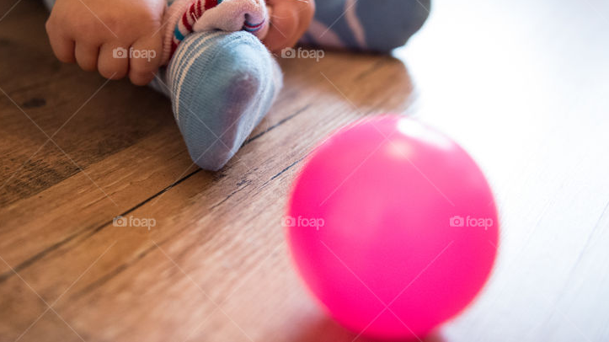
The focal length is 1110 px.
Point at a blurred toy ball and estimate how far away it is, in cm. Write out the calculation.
Position in the image: (392, 227)
Edge pixels: (360, 120), (423, 334)
Apparent span = sqrt((423 - 360)^2 + (334 - 120)^2) = 223 px
Actual span ≈ 7.1 cm
Distance = focal length * actual span / apparent span = 1110 * 7.1 / 223 = 35.3 cm
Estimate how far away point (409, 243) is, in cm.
34.9
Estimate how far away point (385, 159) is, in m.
0.355
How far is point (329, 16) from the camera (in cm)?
53.8
